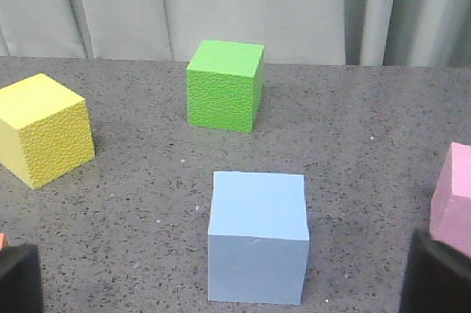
**Question:** In this picture, how far from the camera is the pale blue block? Use cm. Return JSON.
**Answer:** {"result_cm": 31.6}

**Question:** How far does the pale blue block extend at its longest? Use cm. Return JSON.
**Answer:** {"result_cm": 8.2}

**Question:** What's the minimum gripper opening that fits around the pale blue block? Use cm. Return JSON.
**Answer:** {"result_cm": 5.8}

